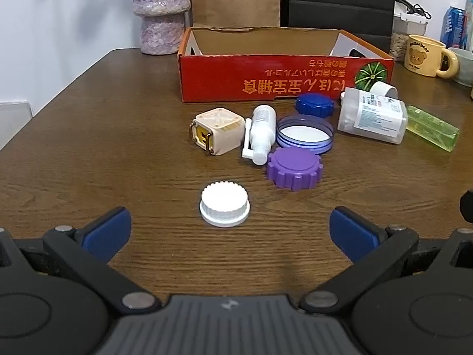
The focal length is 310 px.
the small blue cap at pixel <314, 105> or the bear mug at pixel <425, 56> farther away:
bear mug
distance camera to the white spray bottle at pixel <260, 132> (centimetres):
32.7
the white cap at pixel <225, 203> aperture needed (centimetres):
4.1
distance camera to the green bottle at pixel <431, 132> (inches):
13.5
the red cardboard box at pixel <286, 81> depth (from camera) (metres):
0.444
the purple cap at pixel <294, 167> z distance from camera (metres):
0.284
